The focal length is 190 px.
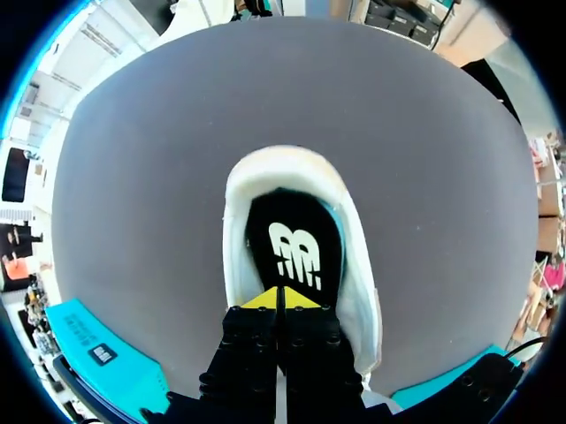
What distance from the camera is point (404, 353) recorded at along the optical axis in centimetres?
16.5

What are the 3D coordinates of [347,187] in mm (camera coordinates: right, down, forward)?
(67, -29, 181)

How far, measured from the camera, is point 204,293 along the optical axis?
0.631 feet

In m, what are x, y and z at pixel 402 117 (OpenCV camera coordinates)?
(0.153, -0.124, 0.175)

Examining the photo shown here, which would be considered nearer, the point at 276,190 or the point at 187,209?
the point at 276,190

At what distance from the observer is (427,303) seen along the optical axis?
16.6 centimetres

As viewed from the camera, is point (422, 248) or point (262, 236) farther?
point (422, 248)

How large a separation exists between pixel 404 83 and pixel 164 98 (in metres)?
0.364

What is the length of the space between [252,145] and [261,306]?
6.38 inches

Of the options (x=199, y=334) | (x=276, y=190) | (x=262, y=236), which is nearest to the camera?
(x=276, y=190)

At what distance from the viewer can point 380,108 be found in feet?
0.584

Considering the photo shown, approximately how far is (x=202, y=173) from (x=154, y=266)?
140 millimetres

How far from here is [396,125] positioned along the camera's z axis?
0.577 ft

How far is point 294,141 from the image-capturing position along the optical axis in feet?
0.613

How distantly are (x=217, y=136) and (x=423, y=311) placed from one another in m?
0.337

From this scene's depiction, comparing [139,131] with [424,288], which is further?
[139,131]

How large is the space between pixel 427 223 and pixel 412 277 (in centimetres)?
6.5

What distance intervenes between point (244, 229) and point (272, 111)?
154 mm

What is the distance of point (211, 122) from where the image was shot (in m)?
0.197

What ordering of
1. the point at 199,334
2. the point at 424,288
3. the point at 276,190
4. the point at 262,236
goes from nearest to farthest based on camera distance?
the point at 276,190
the point at 262,236
the point at 424,288
the point at 199,334

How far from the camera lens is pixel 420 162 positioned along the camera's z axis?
0.173 metres

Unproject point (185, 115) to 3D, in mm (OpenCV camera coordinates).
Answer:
(-130, -136, 201)

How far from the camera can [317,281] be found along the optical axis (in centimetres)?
11.8
